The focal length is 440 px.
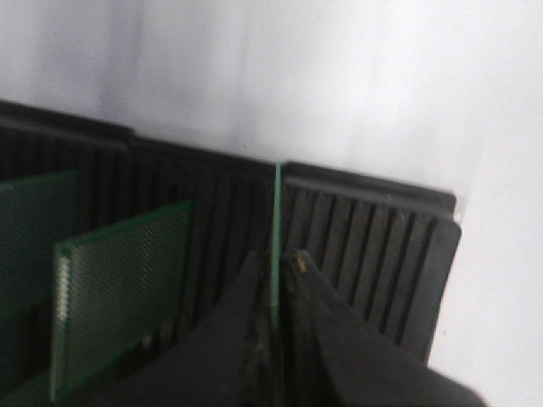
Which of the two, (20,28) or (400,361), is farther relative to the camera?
(20,28)

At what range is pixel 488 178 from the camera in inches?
9.25

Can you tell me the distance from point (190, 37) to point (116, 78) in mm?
46

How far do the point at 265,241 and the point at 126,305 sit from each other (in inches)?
2.71

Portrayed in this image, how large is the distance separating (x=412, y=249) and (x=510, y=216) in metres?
0.070

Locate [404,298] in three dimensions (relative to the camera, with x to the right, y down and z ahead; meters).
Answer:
(0.064, 0.046, 0.216)

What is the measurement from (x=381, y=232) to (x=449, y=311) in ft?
0.253

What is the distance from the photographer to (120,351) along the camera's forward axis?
193 millimetres

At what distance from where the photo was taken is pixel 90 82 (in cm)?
23.8

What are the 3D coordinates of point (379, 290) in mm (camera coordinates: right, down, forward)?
(52, 42, 216)

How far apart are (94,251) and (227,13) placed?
140 millimetres

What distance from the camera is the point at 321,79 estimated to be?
0.231m

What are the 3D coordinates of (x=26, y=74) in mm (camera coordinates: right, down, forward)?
(-134, -71, 239)

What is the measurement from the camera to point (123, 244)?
175mm

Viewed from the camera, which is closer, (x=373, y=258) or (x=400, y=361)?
(x=400, y=361)

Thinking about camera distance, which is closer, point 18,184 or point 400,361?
point 400,361

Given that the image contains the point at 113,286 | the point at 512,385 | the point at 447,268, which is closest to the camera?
the point at 113,286

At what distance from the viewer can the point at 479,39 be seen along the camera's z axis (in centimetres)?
22.2

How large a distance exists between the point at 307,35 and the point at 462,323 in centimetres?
18.0

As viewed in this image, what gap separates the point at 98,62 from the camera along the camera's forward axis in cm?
23.6

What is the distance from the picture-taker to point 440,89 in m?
0.228

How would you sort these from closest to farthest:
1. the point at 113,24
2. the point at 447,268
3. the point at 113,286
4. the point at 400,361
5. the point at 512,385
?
the point at 400,361 < the point at 113,286 < the point at 447,268 < the point at 113,24 < the point at 512,385

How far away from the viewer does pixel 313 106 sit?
234mm
